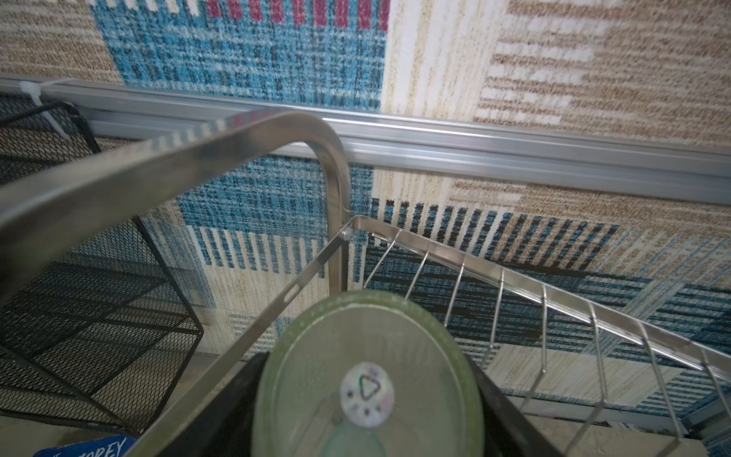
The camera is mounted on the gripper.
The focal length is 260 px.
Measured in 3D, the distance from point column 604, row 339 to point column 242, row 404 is 47 centimetres.
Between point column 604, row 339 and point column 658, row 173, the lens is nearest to point column 658, row 173.
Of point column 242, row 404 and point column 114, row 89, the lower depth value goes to point column 242, row 404.
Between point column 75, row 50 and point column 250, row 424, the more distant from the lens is point column 75, row 50.
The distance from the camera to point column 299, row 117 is 11 centimetres.
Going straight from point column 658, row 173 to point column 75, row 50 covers 45 centimetres.
